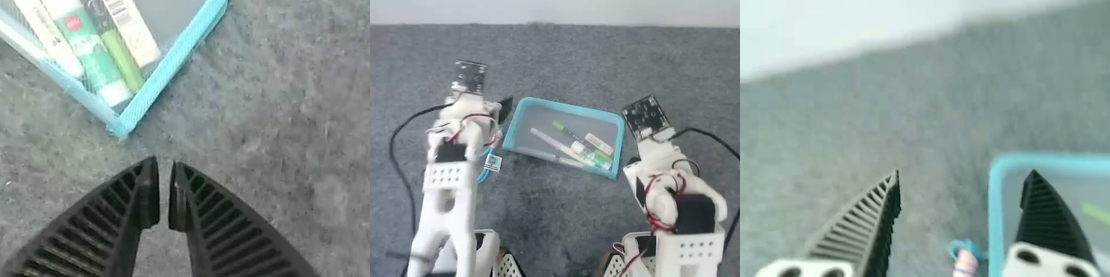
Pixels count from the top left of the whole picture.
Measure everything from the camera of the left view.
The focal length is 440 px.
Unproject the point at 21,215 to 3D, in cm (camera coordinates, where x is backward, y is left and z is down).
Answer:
(-25.4, 9.2, 4.3)

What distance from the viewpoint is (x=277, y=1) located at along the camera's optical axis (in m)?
0.294

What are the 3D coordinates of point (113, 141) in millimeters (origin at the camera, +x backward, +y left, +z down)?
(-266, 43, 2)

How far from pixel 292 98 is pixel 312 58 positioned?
0.032 metres

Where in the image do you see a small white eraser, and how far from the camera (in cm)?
[126, 17], 27.3 cm

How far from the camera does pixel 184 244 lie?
270mm

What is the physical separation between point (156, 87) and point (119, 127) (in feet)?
0.105

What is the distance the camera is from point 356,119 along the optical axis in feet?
0.979

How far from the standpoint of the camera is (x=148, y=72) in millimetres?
273

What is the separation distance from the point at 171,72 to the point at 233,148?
6.3 centimetres

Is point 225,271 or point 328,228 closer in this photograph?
point 225,271

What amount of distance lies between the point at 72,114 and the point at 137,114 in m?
0.039

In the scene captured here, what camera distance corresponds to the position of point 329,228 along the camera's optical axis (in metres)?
0.289

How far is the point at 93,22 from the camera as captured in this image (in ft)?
0.881

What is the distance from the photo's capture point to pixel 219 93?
0.282 meters

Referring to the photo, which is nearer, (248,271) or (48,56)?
(248,271)

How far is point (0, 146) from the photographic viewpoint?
0.254m

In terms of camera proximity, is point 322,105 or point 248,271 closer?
point 248,271
